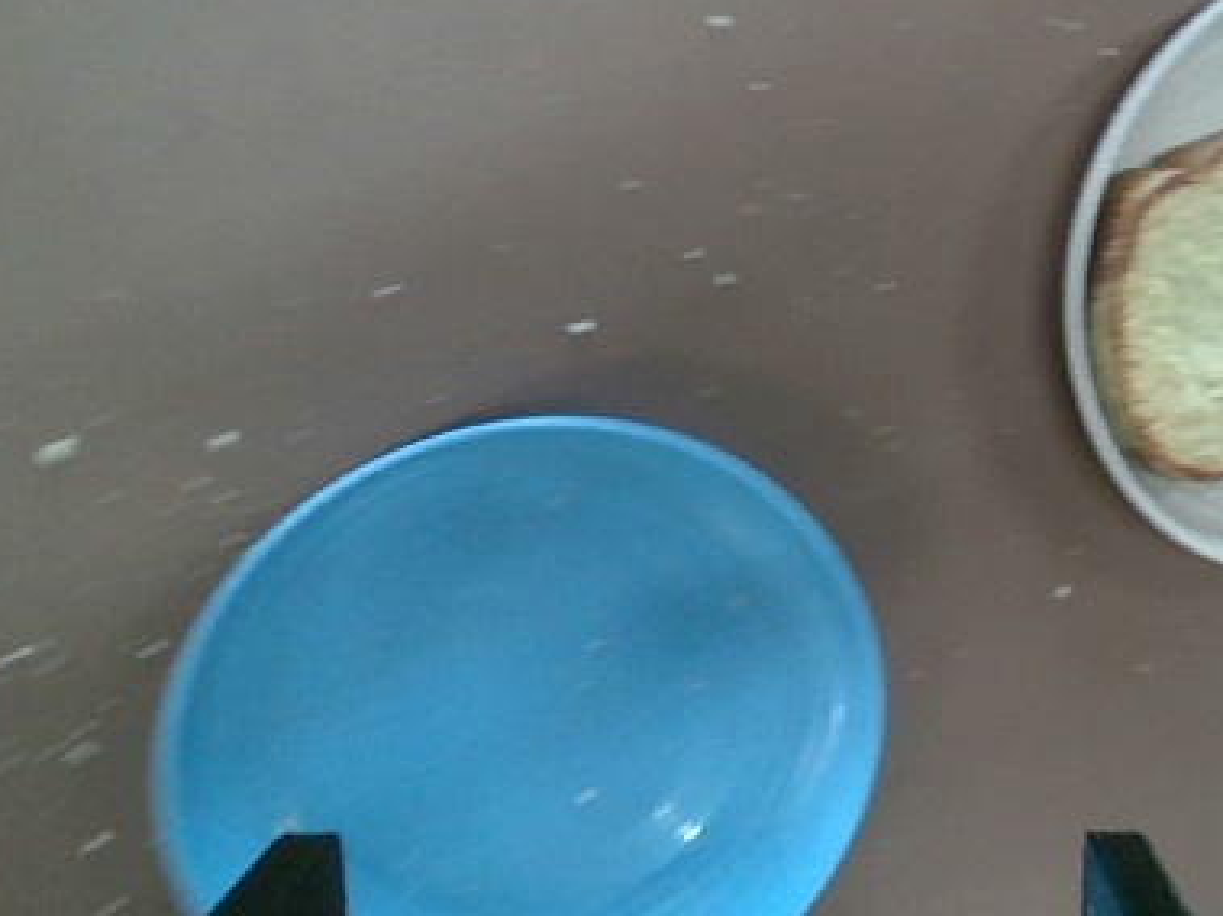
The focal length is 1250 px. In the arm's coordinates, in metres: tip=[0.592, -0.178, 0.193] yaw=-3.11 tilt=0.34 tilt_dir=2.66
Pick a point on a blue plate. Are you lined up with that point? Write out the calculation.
Blue plate: pixel (553, 662)
Going straight down, the gripper lands at: (552, 457)
Error right in the image ≈ -0.003 m
Error up in the image ≈ -0.065 m
Image right, in the arm's axes = (cos(yaw), sin(yaw)) = (cos(-3.11), sin(-3.11)) = (-1.000, -0.032)
Image up, in the arm's axes = (-sin(yaw), cos(yaw)) = (0.032, -1.000)
Move = error right × image right + error up × image up = -0.003 × (-1.000, -0.032) + (-0.065) × (0.032, -1.000) = (0.001, 0.065) m
New position = tip + move = (0.592, -0.178) + (0.001, 0.065) = (0.593, -0.113) m
Distance to move = √(0.001² + 0.065²) = 0.065 m
Lined up (within 0.02 m)? 0.065 ≥ 0.02, so no
